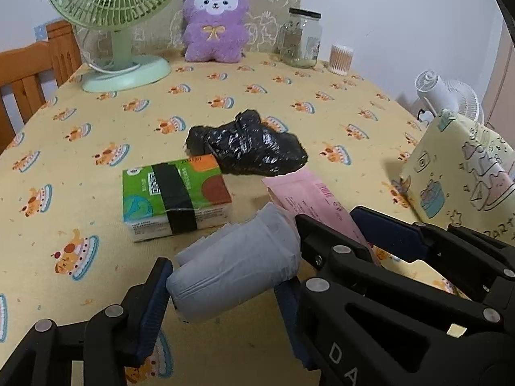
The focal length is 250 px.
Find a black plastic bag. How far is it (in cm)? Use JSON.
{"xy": [244, 146], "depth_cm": 19.1}
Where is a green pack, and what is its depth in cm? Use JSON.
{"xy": [150, 216], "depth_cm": 14.9}
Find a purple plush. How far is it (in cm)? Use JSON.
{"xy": [215, 33], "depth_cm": 41.5}
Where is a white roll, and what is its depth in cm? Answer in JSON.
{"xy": [253, 256], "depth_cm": 9.8}
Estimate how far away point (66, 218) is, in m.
0.17
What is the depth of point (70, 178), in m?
0.20
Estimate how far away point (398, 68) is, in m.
0.58
